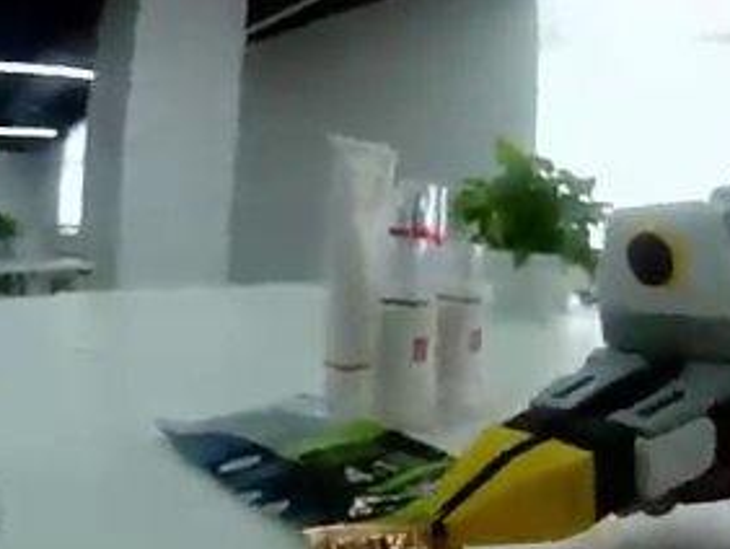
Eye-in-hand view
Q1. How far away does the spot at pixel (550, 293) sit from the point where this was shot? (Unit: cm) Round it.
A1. 107 cm

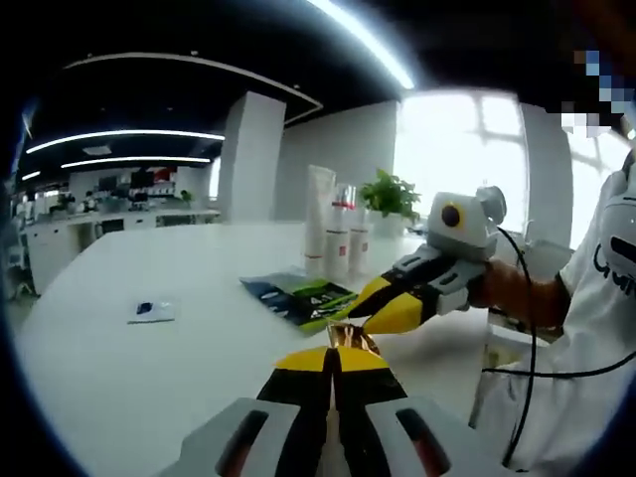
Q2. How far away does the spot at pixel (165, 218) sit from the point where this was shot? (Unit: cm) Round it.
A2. 199 cm

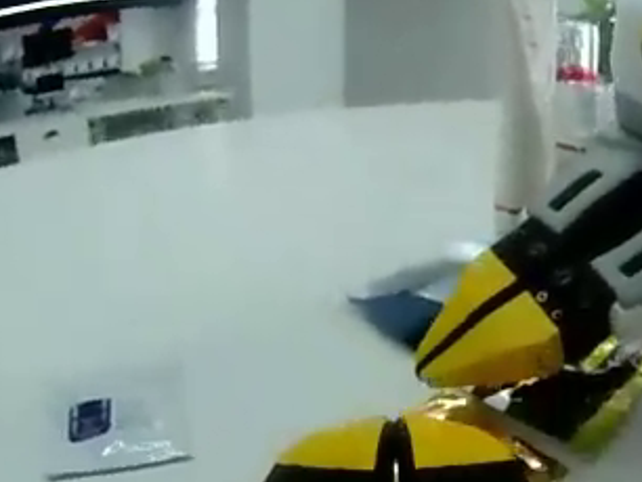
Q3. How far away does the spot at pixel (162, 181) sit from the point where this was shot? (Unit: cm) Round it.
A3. 51 cm

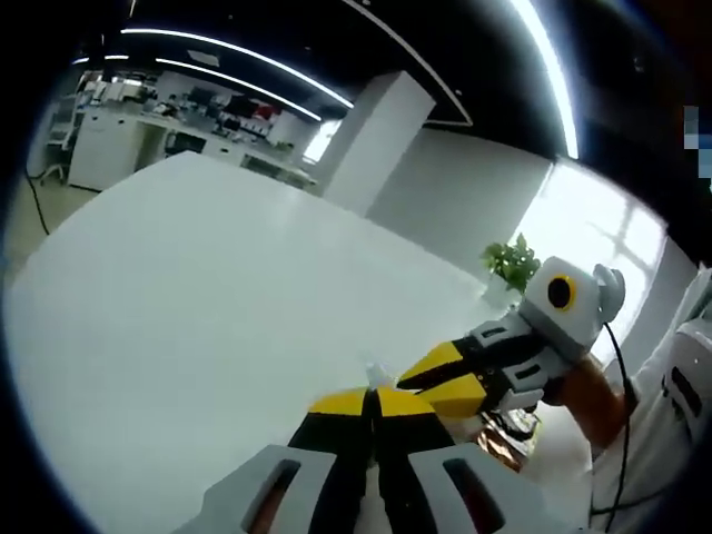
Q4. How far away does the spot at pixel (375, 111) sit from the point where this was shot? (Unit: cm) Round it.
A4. 219 cm

